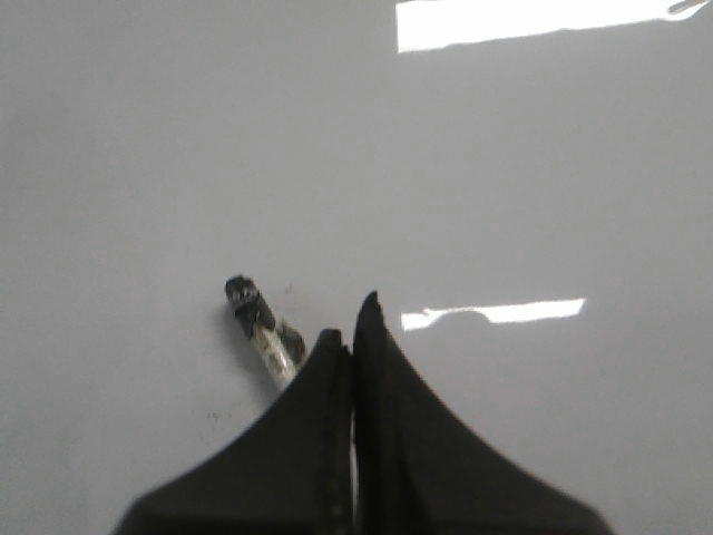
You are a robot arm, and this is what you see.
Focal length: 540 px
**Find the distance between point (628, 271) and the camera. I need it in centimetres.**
37.6 cm.

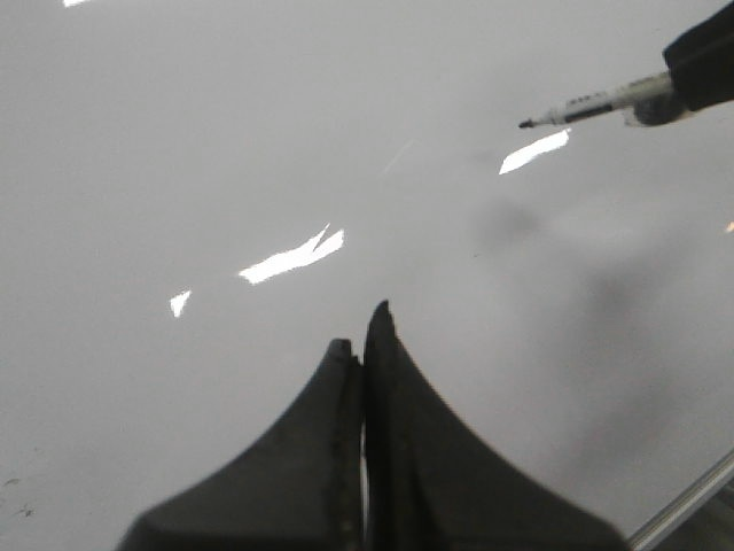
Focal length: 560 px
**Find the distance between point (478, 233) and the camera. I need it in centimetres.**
41.8 cm.

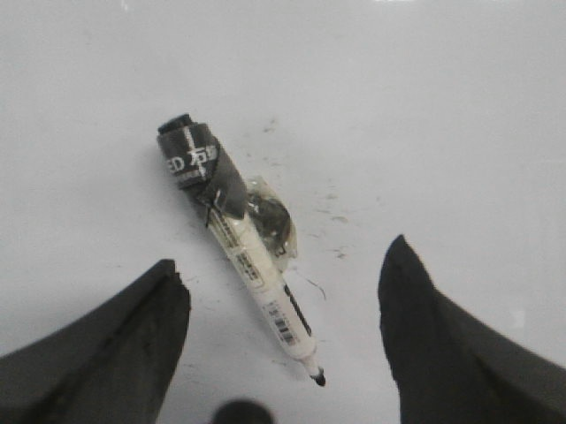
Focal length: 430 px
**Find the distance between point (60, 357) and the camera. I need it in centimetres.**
7.0 cm.

